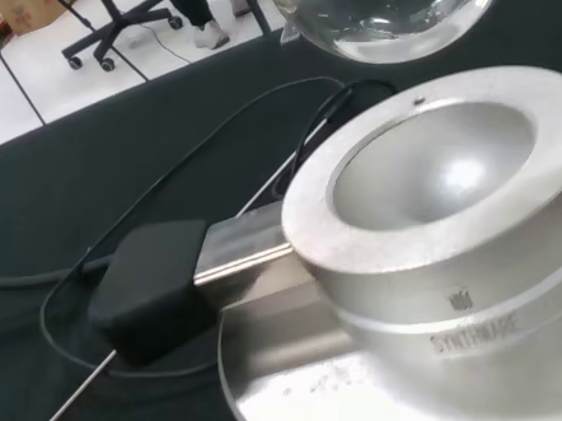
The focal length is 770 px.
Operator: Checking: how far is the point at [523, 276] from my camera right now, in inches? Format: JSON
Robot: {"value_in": 6.2}
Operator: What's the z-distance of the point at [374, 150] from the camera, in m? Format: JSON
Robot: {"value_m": 0.205}
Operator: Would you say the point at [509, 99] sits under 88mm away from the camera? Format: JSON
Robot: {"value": false}
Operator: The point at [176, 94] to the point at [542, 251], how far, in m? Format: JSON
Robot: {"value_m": 0.552}
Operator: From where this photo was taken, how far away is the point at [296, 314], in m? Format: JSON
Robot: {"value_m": 0.203}
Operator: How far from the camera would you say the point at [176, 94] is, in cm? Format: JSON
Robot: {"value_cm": 67.8}
